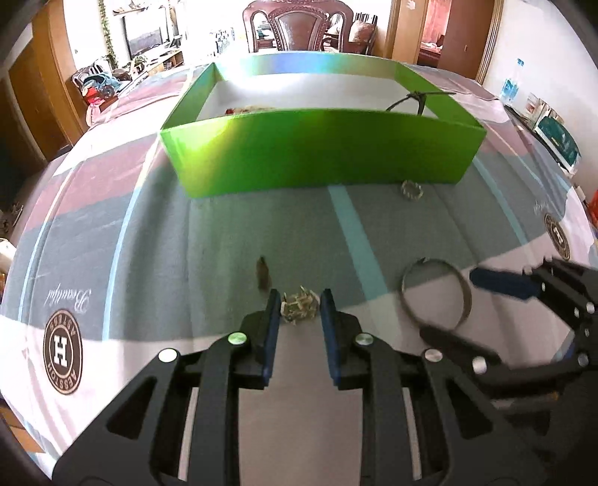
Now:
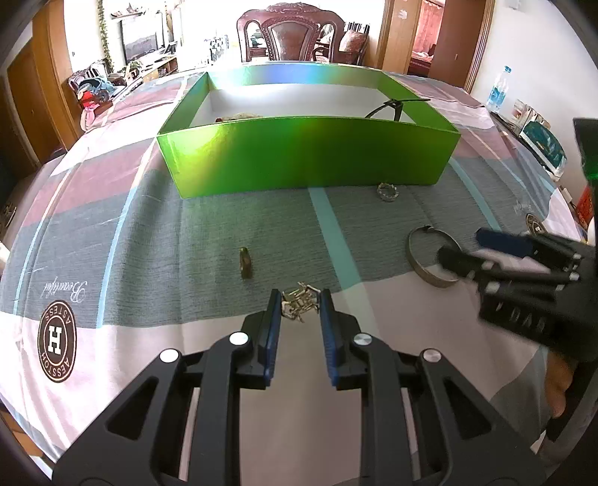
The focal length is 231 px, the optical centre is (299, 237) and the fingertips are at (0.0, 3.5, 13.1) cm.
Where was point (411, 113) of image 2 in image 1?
[434, 107]
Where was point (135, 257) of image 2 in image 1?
[140, 264]
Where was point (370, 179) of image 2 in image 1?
[393, 177]
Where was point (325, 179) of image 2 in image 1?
[345, 177]
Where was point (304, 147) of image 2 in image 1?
[321, 142]
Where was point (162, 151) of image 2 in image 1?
[166, 148]
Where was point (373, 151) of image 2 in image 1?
[397, 147]
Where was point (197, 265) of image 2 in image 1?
[209, 274]
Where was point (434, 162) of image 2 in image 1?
[458, 159]
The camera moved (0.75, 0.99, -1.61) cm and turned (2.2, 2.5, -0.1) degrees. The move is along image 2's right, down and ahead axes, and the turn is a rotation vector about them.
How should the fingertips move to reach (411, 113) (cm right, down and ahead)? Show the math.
In image 1: (434, 107)
Lens distortion: too large to triangulate
Depth by eye ~ 24.3 cm
Right of the camera ~ 14.7 cm
Down from the camera ~ -16.2 cm
Offset = (right, down, depth) - fingertips = (14.7, -16.2, 24.3) - (0.0, 3.5, 13.1) = (14.7, -19.7, 11.2) cm
Between the fingers? no
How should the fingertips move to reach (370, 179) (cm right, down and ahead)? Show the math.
In image 1: (393, 177)
Lens distortion: too large to triangulate
Depth by eye ~ 21.1 cm
Right of the camera ~ 6.9 cm
Down from the camera ~ -5.6 cm
Offset = (right, down, depth) - fingertips = (6.9, -5.6, 21.1) - (0.0, 3.5, 13.1) = (6.9, -9.1, 8.0) cm
Between the fingers? no
